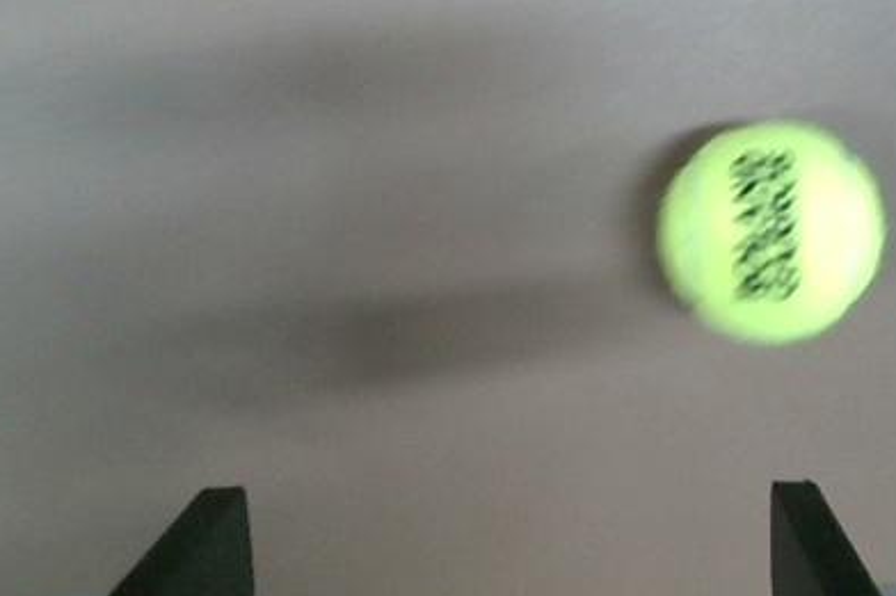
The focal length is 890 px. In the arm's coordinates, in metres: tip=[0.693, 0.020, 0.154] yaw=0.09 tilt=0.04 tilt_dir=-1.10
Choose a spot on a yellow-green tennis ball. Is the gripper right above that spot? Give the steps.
Yellow-green tennis ball: pixel (771, 227)
Going straight down, the gripper lands at: (527, 277)
Gap right in the image ≈ 0.073 m
Gap up in the image ≈ 0.030 m
Image right, in the arm's axes = (cos(yaw), sin(yaw)) = (cos(0.09), sin(0.09)) = (0.996, 0.090)
Image up, in the arm's axes = (-sin(yaw), cos(yaw)) = (-0.090, 0.996)
Move = gap right · image right + gap up · image up = 0.073 · (0.996, 0.090) + 0.030 · (-0.090, 0.996) = (0.070, 0.036) m
New position = tip + move = (0.693, 0.020) + (0.070, 0.036) = (0.763, 0.056) m
Length of the move = √(0.070² + 0.036²) = 0.079 m
Lined up (within 0.02 m)? 0.079 ≥ 0.02, so no
